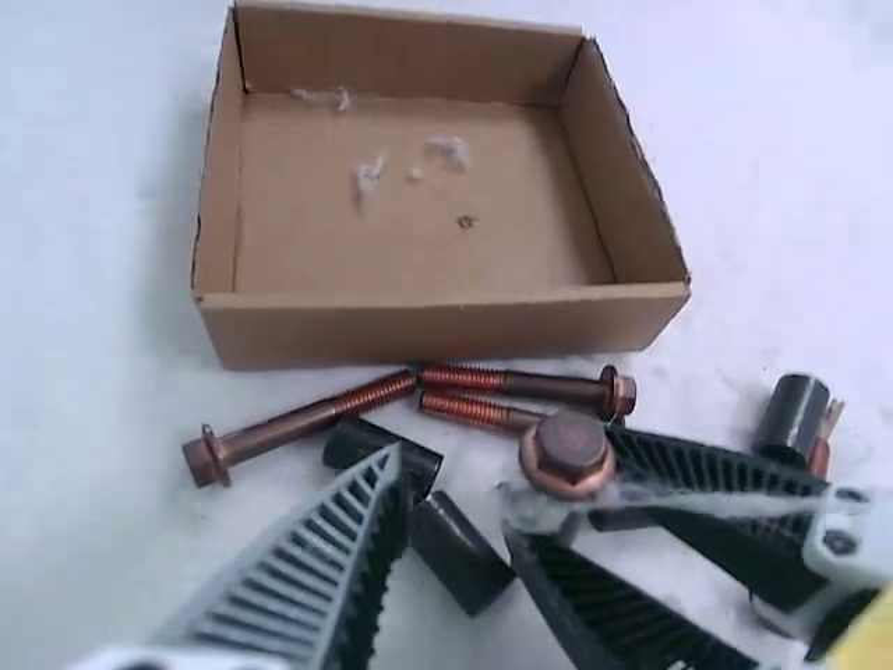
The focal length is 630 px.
**Question:** Is the horizontal gap from the cardboard box at (x=309, y=278) to the right edge bigger than half the image width?
**Answer:** Yes

**Question:** Which way would a fan aimed from the copper-coloured bolt at (x=565, y=454) at the copper bolt at (x=212, y=454) push the air, right or left as seen by the camera?
**Answer:** Left

**Question:** To put the cardboard box at (x=309, y=278) at the image centre by sliding the object itself, should it move right or left?
**Answer:** Right

**Question:** If the copper bolt at (x=212, y=454) and the copper-coloured bolt at (x=565, y=454) were swept rightward together in the camera's view, which of the copper-coloured bolt at (x=565, y=454) or the copper bolt at (x=212, y=454) would be at the back, liable to be bumped from behind?
**Answer:** The copper bolt

